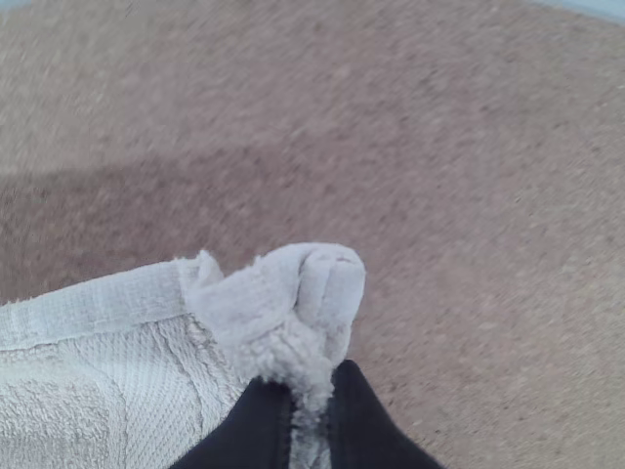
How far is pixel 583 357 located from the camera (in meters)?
0.12

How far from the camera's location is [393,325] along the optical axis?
0.379 ft

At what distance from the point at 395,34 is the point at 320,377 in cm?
7.3

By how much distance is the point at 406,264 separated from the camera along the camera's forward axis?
0.374 feet

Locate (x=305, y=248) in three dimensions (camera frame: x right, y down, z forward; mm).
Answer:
(-3, 0, 109)

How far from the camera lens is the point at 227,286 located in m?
0.11

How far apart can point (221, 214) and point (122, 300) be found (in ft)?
0.09

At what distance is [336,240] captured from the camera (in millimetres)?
112

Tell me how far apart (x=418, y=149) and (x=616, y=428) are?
0.10m

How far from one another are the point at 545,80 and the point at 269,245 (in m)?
0.07

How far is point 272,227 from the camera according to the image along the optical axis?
111 millimetres

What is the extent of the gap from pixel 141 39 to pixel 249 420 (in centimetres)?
8.4

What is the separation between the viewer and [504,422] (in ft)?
0.40

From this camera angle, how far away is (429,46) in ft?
0.36

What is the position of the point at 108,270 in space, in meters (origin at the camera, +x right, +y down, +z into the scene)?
(-0.046, 0.005, 0.110)

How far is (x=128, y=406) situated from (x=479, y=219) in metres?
0.09

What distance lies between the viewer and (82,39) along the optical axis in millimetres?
103

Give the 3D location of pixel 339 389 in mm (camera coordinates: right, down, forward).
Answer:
(3, 21, 76)
